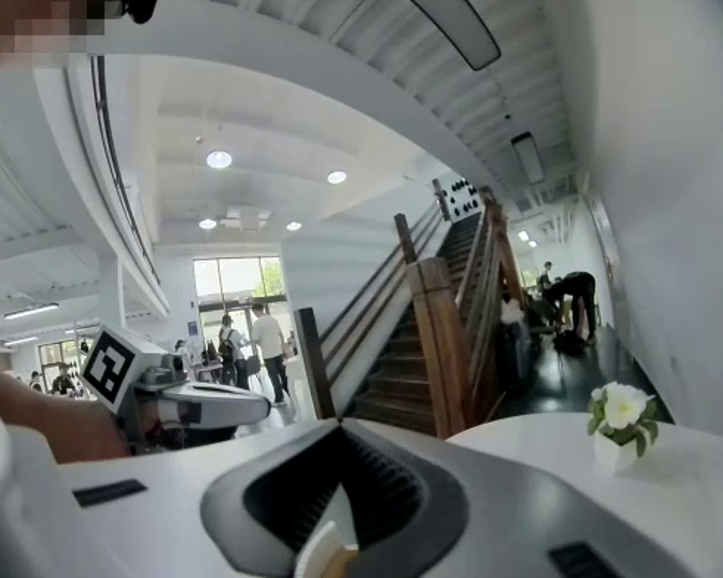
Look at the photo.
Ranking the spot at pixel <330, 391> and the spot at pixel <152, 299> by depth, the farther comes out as the spot at pixel <152, 299>.
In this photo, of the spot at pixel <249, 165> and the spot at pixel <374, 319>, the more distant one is the spot at pixel <249, 165>.
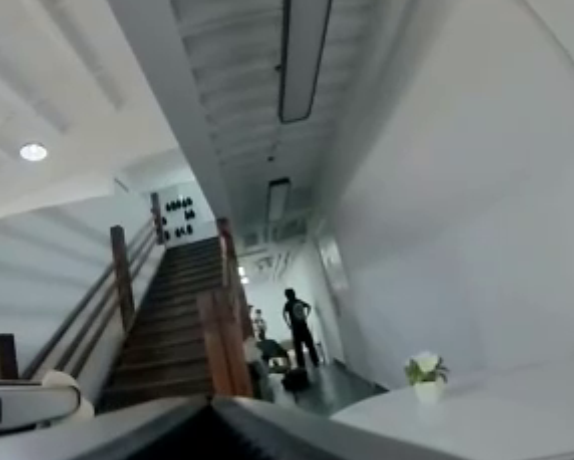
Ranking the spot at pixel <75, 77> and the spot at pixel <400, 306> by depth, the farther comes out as the spot at pixel <75, 77>.
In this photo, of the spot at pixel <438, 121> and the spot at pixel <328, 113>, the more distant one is the spot at pixel <328, 113>.
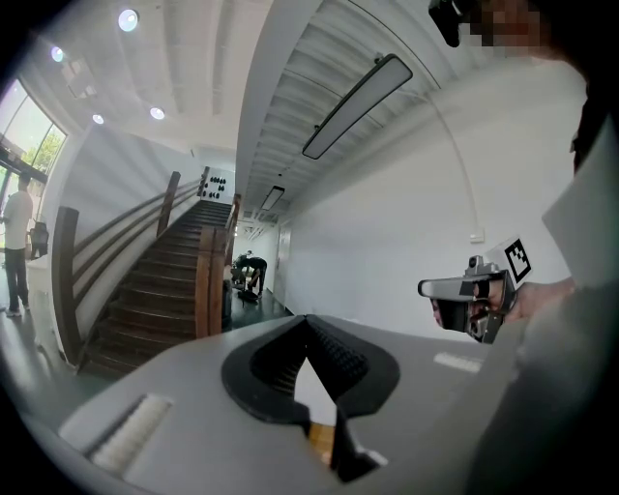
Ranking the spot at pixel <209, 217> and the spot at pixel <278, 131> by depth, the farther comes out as the spot at pixel <209, 217>.
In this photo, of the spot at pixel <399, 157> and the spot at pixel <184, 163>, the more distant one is the spot at pixel <184, 163>.
